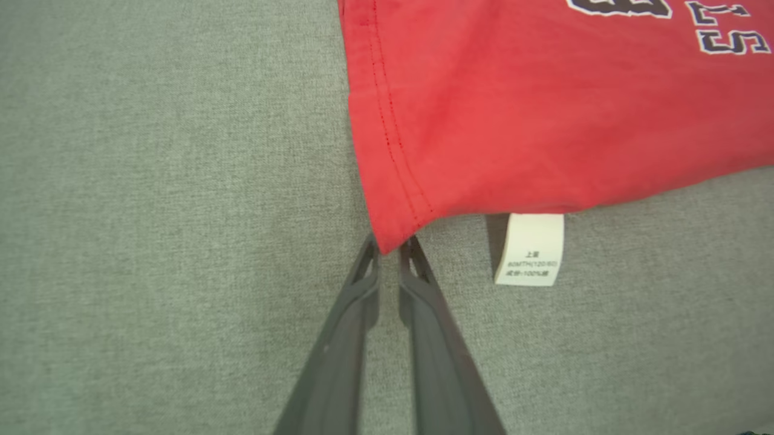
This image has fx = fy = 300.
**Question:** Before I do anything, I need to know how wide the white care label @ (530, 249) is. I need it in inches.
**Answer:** 0.9 in

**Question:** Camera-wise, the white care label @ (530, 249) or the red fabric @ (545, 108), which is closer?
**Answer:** The white care label

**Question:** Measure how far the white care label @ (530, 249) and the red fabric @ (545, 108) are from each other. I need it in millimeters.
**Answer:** 67 mm

